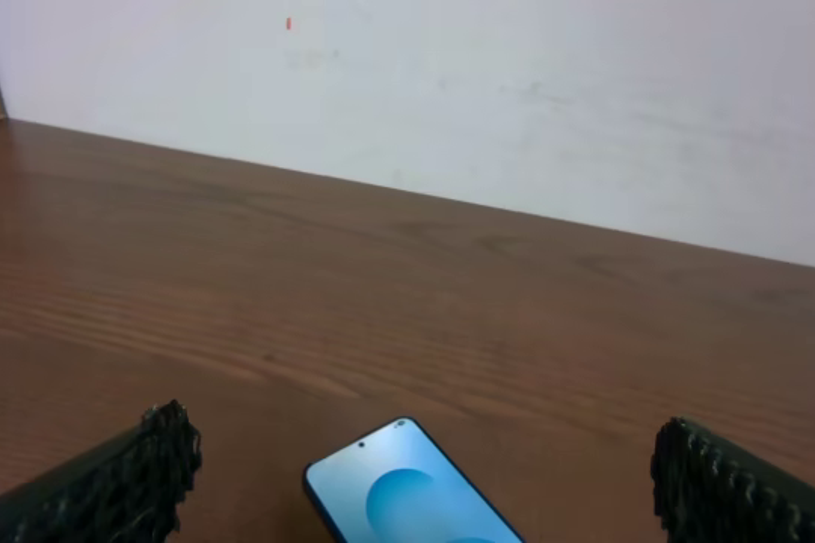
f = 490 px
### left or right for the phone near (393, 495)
left

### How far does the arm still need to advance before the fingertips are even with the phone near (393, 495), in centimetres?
10.6

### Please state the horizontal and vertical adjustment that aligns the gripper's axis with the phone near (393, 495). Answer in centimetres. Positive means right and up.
-1.6, -14.4

